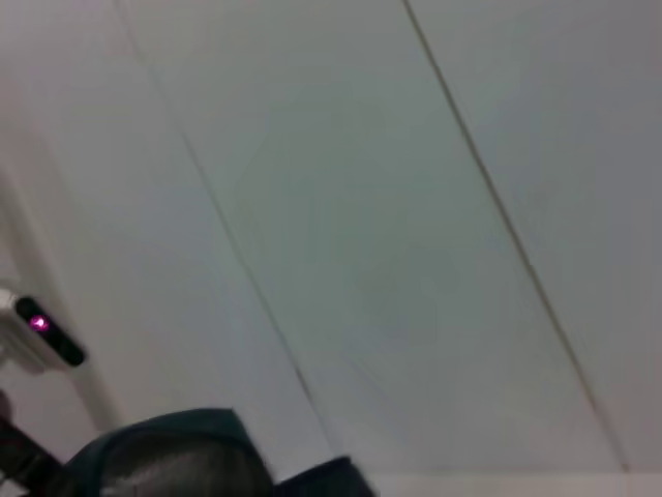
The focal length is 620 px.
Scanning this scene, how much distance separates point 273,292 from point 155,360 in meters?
0.391

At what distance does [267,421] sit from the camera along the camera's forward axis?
87.7 cm

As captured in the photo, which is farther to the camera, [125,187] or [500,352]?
[125,187]

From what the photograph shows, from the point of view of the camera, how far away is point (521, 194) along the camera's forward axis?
0.503 m

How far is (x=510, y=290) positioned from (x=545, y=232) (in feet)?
0.214

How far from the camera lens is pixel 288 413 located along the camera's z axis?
32.85 inches

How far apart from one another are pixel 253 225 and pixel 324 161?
0.509ft

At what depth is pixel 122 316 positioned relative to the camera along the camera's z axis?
108.9 cm

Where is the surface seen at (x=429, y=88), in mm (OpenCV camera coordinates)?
(77, -136, 527)

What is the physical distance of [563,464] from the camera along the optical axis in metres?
0.566

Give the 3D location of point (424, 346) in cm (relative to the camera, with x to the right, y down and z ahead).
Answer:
(8.7, 9.6, 63.0)

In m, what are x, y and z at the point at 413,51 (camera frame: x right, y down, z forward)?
(0.063, -0.167, 0.526)

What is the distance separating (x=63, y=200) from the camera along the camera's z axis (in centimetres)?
109.8

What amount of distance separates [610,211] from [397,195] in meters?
0.192

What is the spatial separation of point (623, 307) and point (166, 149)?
1.915 ft

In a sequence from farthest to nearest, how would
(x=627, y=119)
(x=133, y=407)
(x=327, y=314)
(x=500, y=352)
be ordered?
1. (x=133, y=407)
2. (x=327, y=314)
3. (x=500, y=352)
4. (x=627, y=119)

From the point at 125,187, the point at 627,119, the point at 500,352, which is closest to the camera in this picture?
the point at 627,119

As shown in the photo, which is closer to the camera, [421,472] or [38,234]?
[421,472]

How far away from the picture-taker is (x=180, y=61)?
73.5 centimetres

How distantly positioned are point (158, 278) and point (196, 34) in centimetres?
39.3

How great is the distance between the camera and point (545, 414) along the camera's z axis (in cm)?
56.0

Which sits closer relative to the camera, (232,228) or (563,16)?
(563,16)

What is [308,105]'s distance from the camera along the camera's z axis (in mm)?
624
